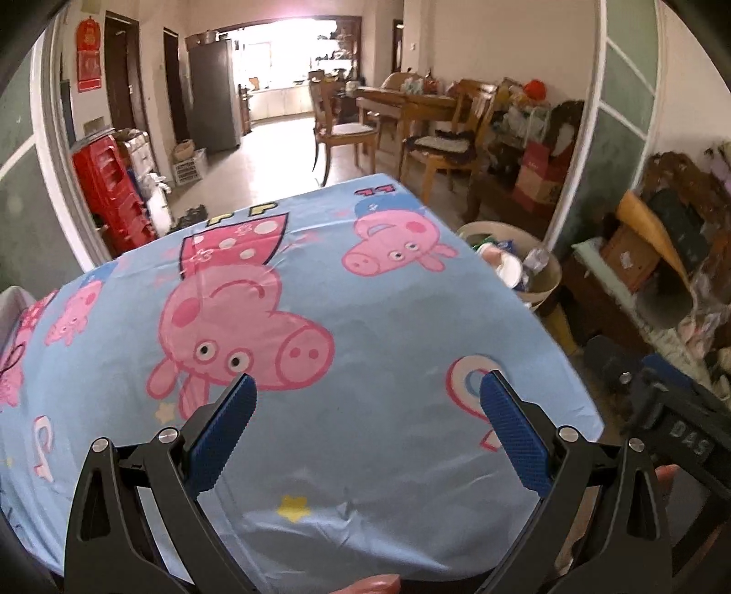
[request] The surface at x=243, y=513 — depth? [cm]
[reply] 16.9
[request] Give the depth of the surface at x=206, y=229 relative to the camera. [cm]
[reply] 45.0
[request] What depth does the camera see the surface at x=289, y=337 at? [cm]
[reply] 29.4
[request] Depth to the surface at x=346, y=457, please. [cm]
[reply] 21.5
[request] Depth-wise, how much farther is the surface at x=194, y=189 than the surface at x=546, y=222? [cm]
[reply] 117.6
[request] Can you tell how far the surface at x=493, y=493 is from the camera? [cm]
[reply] 18.9
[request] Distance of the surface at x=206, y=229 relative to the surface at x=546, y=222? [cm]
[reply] 134.5
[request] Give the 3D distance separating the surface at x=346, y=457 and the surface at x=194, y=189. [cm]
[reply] 295.9
